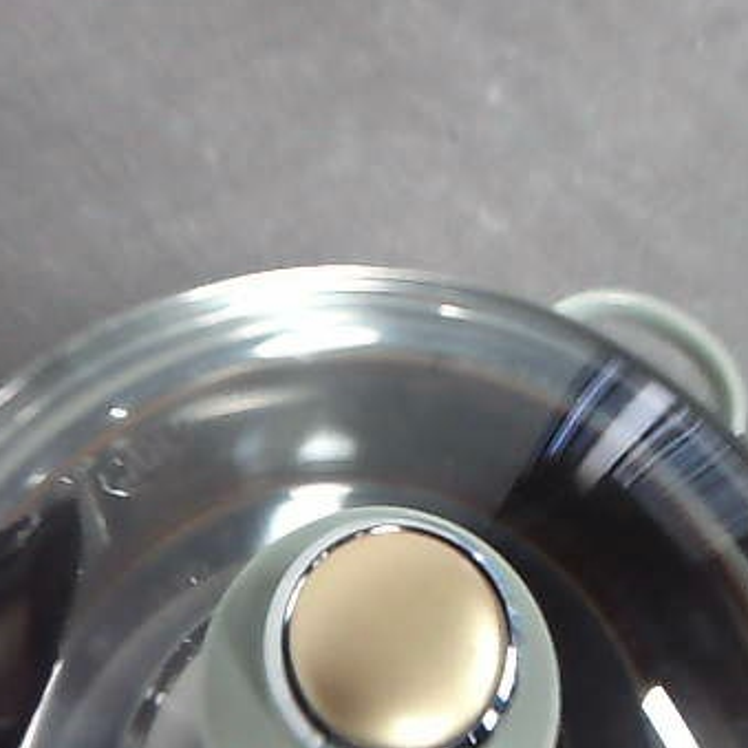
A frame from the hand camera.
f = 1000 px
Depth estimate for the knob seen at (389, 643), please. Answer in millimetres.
Maybe 179 millimetres.
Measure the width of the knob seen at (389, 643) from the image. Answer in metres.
Close to 0.039 metres.
